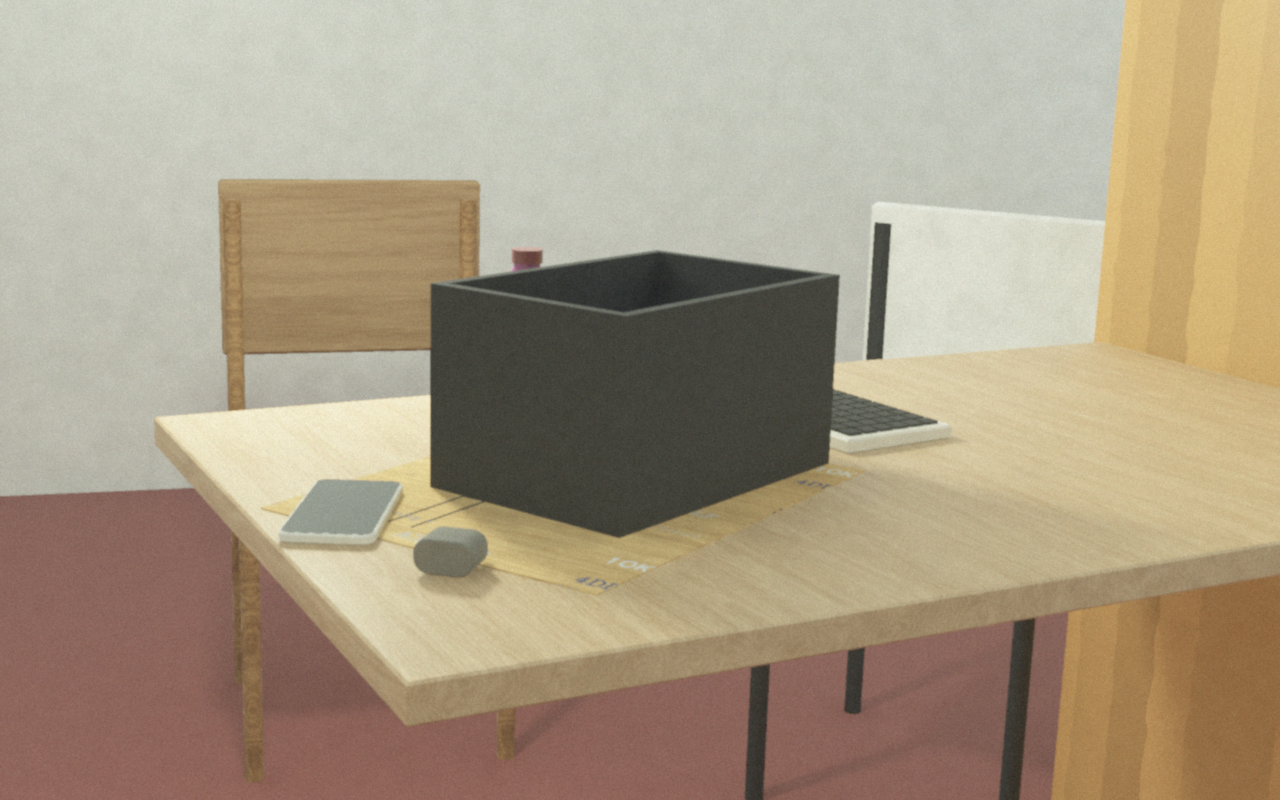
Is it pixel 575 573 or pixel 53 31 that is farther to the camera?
pixel 53 31

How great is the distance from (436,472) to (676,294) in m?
0.314

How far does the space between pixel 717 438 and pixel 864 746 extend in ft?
4.761

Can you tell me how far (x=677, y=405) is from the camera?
50.85 inches

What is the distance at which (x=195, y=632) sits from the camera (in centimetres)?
305.7

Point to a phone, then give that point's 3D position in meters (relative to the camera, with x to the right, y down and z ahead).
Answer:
(342, 512), at (-0.227, 0.086, 1.274)

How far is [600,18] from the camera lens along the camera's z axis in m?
3.974

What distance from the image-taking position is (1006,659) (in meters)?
3.050

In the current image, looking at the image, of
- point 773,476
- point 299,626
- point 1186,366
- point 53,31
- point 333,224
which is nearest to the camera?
point 773,476

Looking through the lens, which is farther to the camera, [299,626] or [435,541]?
[299,626]

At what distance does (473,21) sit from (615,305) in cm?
253.4

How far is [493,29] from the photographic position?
3.913 meters

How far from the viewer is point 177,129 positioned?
12.384 ft

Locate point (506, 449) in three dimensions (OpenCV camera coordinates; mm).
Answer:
(-105, 39, 1318)

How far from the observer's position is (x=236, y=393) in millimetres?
2719

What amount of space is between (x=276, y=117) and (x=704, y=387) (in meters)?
2.736

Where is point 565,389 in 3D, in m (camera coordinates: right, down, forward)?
(-0.057, -0.008, 1.269)

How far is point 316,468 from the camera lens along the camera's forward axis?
1.428 m
